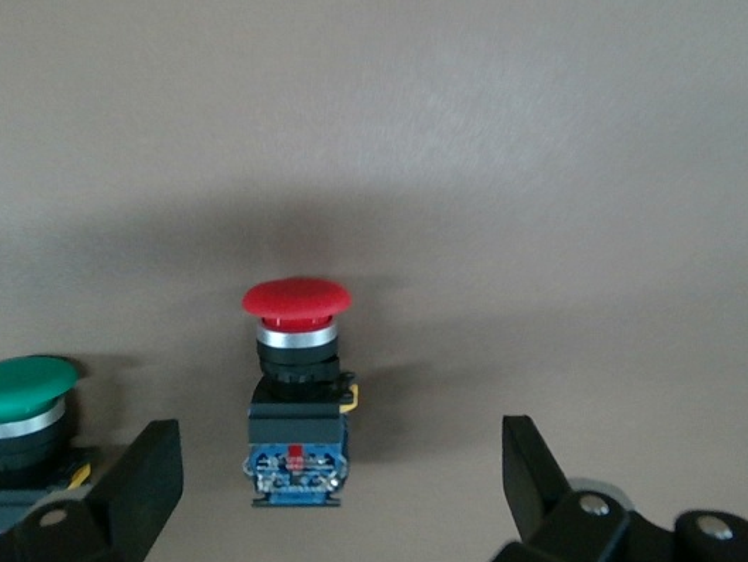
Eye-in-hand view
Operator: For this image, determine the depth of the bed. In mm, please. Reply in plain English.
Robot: I can't find the bed in this picture.
Operator: Where in the image do you see the green button, and how far from the camera (in mm)?
Robot: (x=16, y=412), 197 mm
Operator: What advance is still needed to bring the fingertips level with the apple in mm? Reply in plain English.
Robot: This photo doesn't show any apple.
Operator: What is the forward (approach-axis) distance from the jaw tips to the red button in mm? Reply in plain English.
Robot: Approximately 36 mm.
